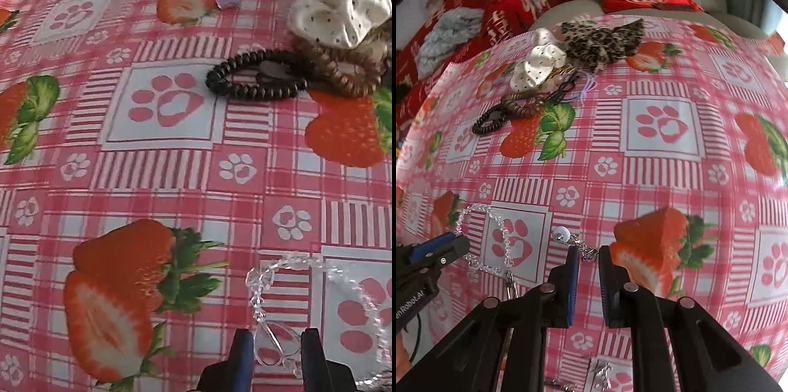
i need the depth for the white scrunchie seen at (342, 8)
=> Roughly 0.169 m.
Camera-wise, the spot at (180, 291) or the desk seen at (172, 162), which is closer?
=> The spot at (180, 291).
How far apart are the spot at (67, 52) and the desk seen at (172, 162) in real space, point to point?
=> Roughly 0.155 m.
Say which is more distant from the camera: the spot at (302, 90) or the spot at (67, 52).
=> The spot at (67, 52).
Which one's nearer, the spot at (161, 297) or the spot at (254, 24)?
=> The spot at (161, 297).
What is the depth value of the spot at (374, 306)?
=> Roughly 0.128 m.
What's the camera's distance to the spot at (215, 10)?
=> Roughly 0.225 m.
